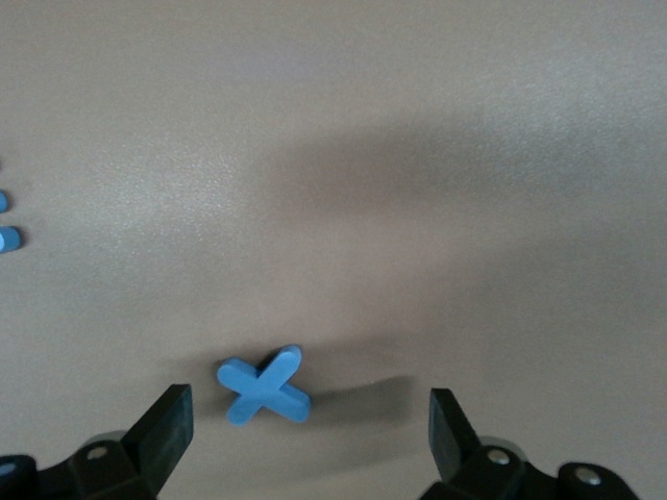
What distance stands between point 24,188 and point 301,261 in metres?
0.11

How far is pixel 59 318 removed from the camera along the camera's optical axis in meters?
0.16

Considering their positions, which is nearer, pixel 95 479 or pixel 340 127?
pixel 95 479

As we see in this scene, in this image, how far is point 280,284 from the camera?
15.4 centimetres

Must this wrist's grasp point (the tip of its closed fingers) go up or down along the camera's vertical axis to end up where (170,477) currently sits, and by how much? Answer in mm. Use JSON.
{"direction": "down", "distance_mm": 32}

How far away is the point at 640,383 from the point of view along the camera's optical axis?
0.531 ft

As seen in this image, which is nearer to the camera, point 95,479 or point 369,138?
point 95,479

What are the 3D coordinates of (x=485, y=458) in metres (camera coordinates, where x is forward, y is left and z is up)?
(0.104, -0.038, -0.053)

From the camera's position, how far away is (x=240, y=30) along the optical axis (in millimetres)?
139

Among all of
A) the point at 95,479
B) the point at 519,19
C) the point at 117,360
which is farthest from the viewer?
the point at 117,360

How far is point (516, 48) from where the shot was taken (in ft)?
0.46

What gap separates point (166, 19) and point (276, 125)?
0.05 metres

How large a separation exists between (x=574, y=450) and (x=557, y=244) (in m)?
0.09

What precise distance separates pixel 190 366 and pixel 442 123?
0.13 metres

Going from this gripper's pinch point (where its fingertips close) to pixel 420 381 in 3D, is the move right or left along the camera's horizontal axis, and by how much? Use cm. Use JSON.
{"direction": "right", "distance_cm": 4.4}

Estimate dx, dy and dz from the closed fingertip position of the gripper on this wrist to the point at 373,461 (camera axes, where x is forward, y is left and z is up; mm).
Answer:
(3, -26, -24)

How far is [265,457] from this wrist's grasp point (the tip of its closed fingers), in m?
0.03

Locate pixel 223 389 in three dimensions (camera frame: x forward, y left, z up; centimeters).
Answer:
(16.2, 4.5, -5.4)

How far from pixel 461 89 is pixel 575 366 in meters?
0.12

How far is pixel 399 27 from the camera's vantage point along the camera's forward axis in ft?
0.46

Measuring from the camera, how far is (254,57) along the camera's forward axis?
0.462ft

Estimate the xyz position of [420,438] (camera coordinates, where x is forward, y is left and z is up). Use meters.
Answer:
(0.165, -0.034, -0.076)

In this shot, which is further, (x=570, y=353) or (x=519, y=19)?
(x=570, y=353)

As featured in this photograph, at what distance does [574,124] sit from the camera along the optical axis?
14.5 cm

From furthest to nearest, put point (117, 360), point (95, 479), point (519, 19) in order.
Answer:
point (117, 360), point (519, 19), point (95, 479)

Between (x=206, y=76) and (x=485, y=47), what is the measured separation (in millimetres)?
98

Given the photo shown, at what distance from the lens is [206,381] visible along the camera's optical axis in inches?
6.34
